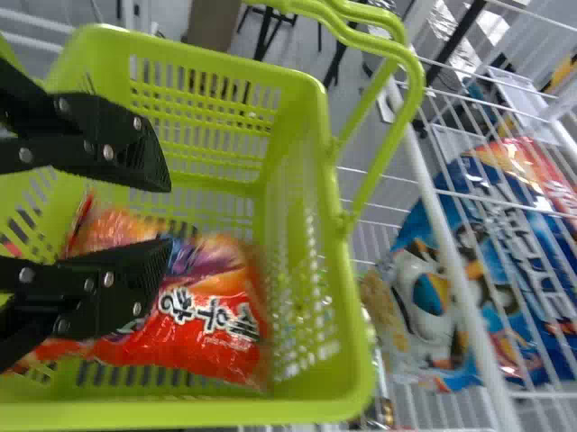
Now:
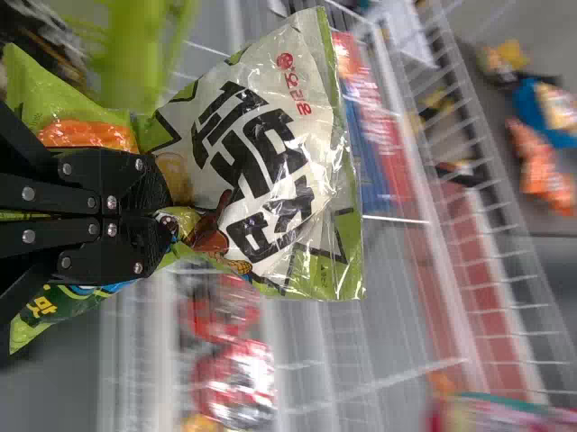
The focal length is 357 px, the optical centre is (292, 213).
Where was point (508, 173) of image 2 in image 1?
out of view
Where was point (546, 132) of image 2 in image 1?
out of view
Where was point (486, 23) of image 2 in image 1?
out of view
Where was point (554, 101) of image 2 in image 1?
out of view
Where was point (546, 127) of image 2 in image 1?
out of view
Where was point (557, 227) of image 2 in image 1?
out of view
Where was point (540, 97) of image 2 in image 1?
out of view
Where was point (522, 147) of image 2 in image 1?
out of view
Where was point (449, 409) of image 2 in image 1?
out of view
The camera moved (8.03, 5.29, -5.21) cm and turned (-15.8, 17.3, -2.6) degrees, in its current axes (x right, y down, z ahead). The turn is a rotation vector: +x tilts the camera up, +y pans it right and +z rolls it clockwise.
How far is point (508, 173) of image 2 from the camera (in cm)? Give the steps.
Match in image 1: out of view, so can't triangulate
Depth by eye ≈ 108.8 cm
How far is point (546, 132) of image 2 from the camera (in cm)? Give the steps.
Match in image 1: out of view, so can't triangulate
Depth by eye ≈ 129.7 cm
